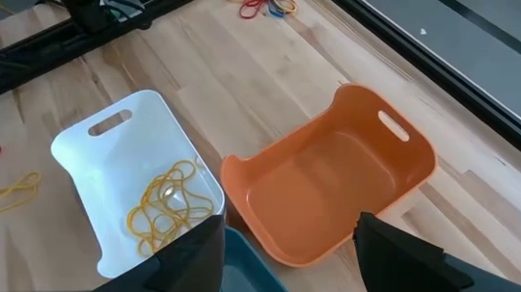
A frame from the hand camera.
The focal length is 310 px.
Q: Left or right of the claw is the orange basket near [351, 162]?
A: right
Q: Along the approach direction, how far is the white basket near [114, 160] past the fingertips?
A: roughly 12.1 inches
Q: Horizontally speaking, is the white basket near [114, 160] right of the tool tip? True or false?
A: false
